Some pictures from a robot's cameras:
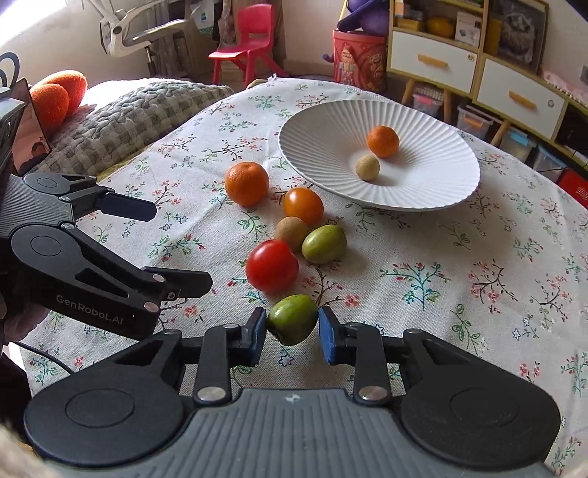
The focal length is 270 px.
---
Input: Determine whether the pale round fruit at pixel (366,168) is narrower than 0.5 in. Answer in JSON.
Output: {"answer": false}
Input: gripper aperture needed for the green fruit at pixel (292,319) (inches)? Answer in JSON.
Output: {"answer_in": 1.1}
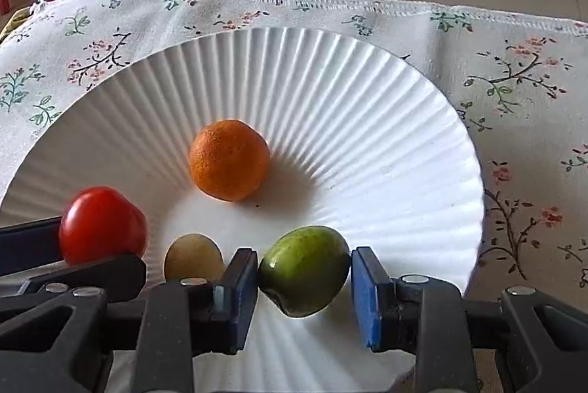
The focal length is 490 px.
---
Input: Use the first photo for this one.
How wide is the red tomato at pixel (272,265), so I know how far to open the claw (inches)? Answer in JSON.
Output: {"answer_in": 1.4}
